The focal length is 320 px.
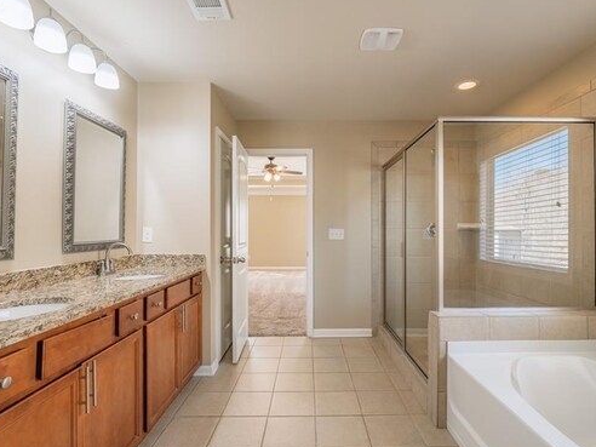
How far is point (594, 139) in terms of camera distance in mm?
1923

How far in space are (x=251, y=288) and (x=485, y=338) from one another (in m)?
4.77

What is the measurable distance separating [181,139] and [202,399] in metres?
1.95

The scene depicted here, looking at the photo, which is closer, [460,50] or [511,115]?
[460,50]

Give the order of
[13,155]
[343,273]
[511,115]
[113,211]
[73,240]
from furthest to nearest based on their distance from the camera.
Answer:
[343,273] > [511,115] > [113,211] > [73,240] > [13,155]

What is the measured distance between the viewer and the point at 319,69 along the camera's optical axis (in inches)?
94.4

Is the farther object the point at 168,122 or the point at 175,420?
the point at 168,122

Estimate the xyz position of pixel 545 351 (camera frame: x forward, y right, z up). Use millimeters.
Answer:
(1820, 1481, -766)

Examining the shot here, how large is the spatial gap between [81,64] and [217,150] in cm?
107

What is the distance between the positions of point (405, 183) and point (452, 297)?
130 cm

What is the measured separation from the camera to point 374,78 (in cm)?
251

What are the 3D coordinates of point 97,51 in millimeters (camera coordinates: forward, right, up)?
(2244, -1336, 1154)

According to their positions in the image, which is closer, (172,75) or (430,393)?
(430,393)

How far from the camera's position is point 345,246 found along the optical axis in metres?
3.52

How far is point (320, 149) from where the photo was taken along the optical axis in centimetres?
354

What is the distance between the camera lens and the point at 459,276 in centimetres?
220

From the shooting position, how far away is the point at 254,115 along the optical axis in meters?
3.42

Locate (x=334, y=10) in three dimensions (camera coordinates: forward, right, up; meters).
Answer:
(1.74, 0.21, 1.15)

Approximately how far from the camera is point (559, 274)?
2114 millimetres

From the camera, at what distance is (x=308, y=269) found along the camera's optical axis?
353cm

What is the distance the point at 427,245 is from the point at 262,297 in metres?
3.45

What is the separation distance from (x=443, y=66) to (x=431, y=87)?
0.37m

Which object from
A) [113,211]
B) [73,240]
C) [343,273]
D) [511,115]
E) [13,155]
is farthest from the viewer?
[343,273]
